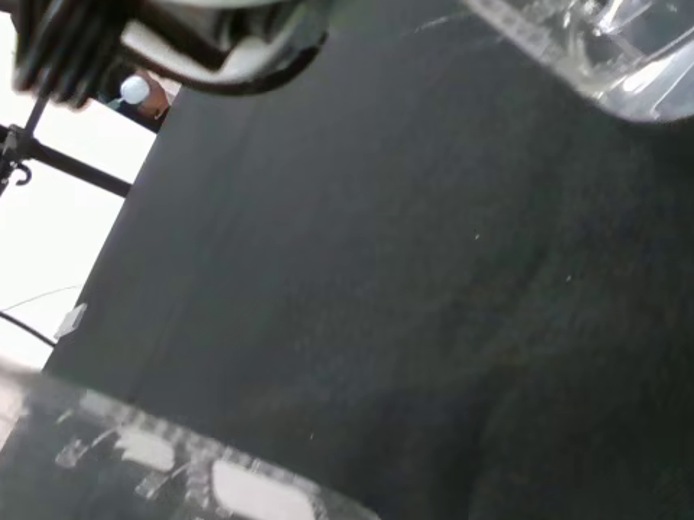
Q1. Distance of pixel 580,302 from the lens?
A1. 161 mm.

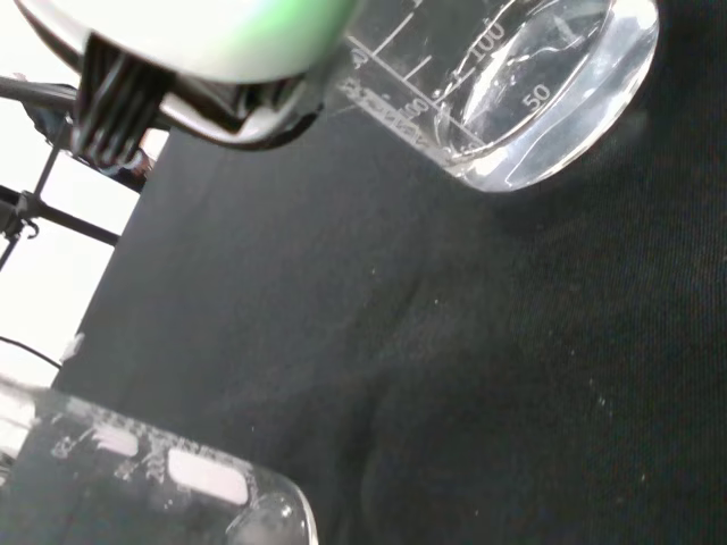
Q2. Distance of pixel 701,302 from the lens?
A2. 118 mm.

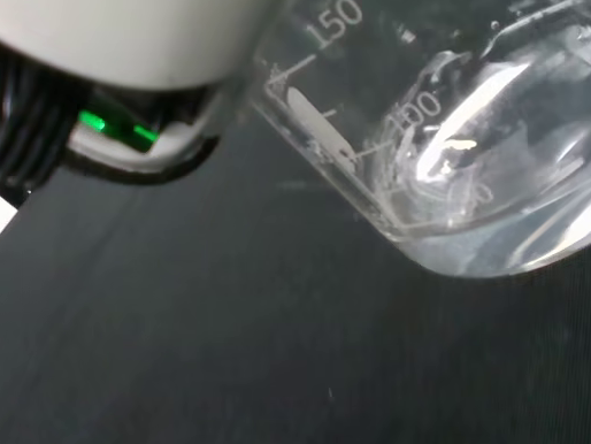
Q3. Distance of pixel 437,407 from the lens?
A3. 163 mm.

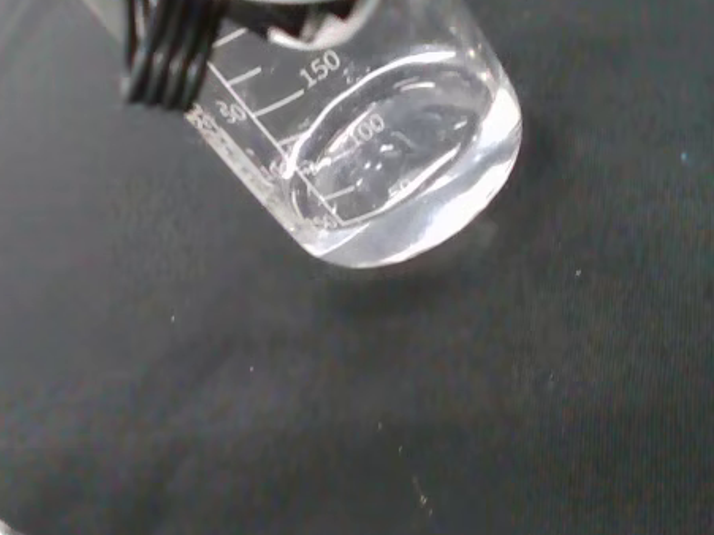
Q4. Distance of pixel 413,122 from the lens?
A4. 207 mm.

